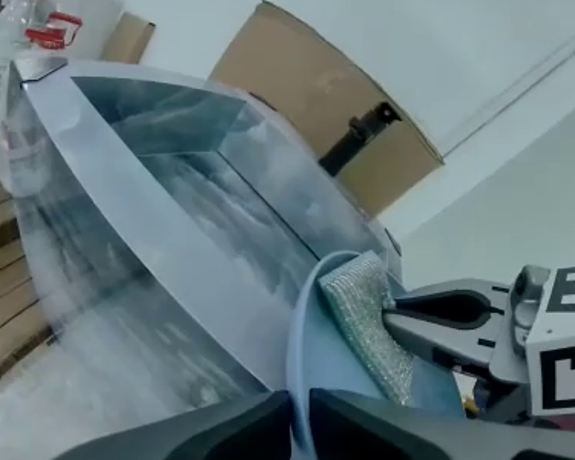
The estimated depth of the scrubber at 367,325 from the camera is 16 cm.
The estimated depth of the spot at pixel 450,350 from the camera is 13 cm.
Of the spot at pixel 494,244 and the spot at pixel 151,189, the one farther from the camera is the spot at pixel 494,244.
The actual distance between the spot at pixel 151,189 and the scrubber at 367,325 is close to 18 cm.
